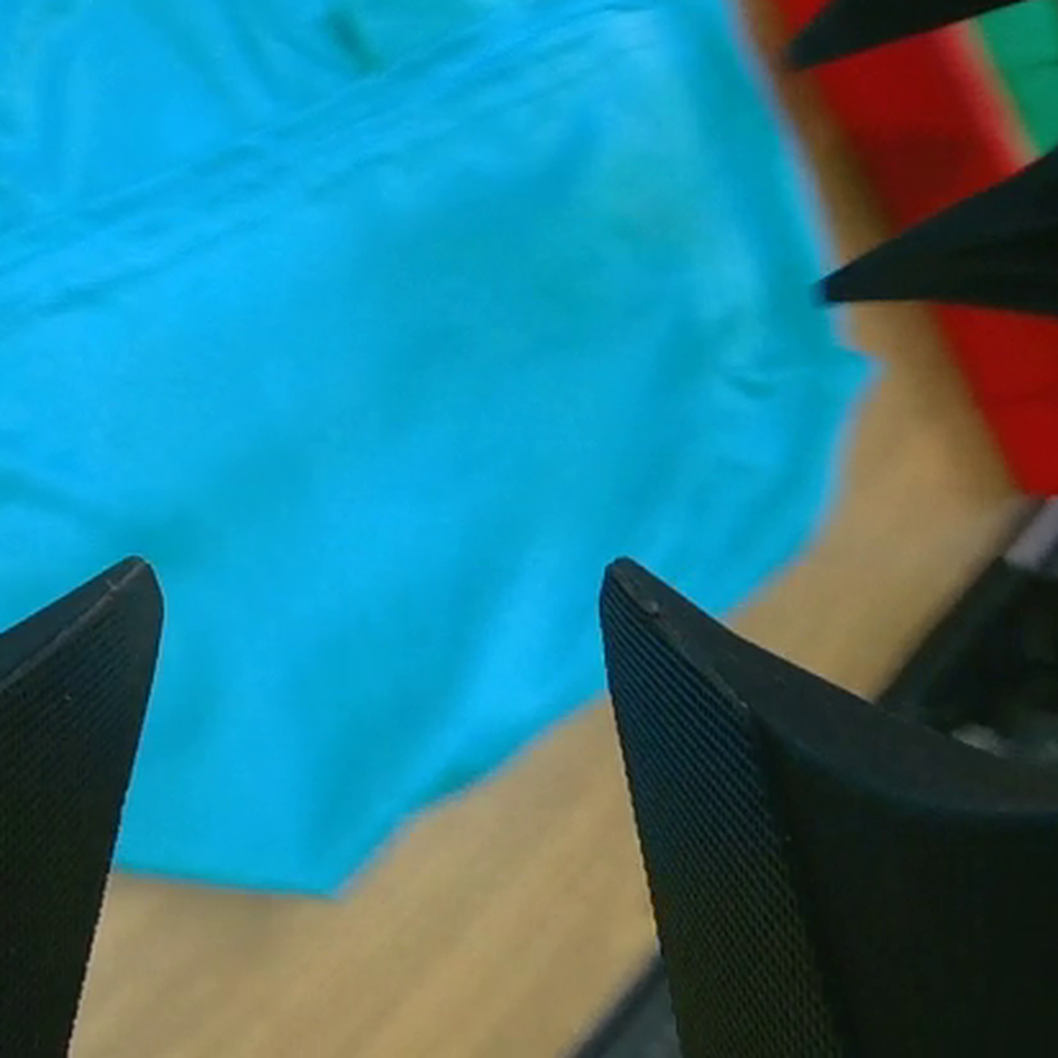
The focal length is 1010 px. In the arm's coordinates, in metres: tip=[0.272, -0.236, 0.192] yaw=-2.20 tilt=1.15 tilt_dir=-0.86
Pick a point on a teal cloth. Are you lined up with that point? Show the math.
Teal cloth: pixel (231, 206)
Spot straight below the gripper: (134, 633)
Gap right in the picture ≈ 0.022 m
Gap up in the picture ≈ 0.140 m
Picture right, in the arm's axes = (cos(yaw), sin(yaw)) = (cos(-2.20), sin(-2.20)) = (-0.589, -0.808)
Picture up, in the arm's axes = (-sin(yaw), cos(yaw)) = (0.808, -0.589)
Move = gap right * picture right + gap up * picture up = 0.022 * (-0.589, -0.808) + 0.140 * (0.808, -0.589) = (0.100, -0.100) m
New position = tip + move = (0.272, -0.236) + (0.100, -0.100) = (0.372, -0.336) m
Distance to move = sqrt(0.100^2 + (-0.100)^2) = 0.141 m
Lined up (within 0.02 m)? 0.141 >= 0.02, so no
